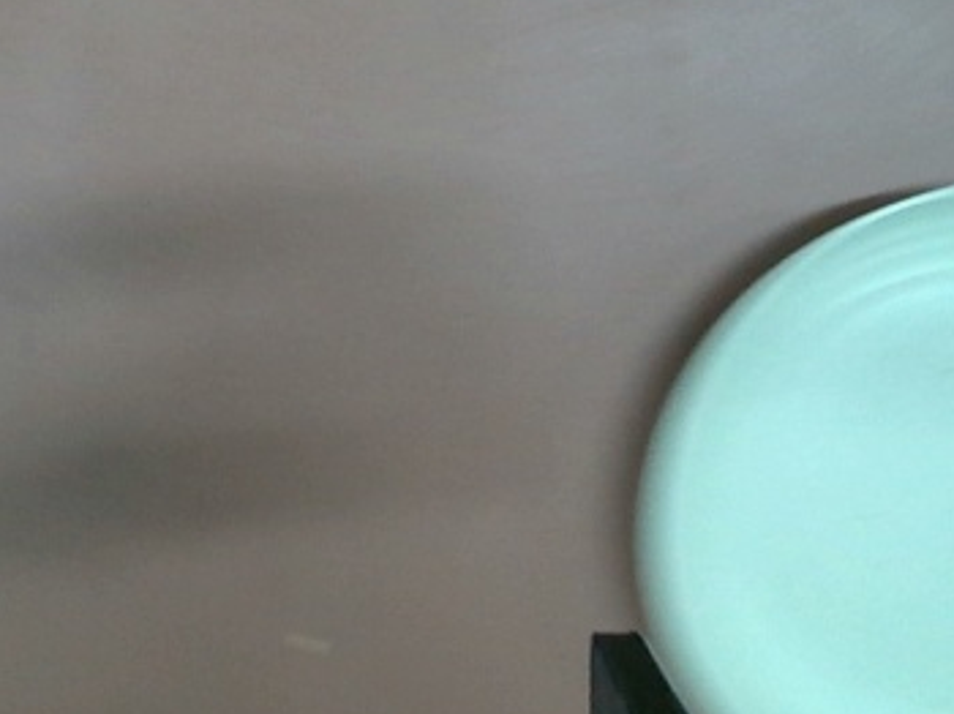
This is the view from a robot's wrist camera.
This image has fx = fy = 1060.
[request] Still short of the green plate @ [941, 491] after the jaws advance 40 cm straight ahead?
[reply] No.
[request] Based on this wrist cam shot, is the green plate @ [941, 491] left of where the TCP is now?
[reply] No.
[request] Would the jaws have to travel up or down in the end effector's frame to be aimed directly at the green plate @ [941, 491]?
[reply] Down.
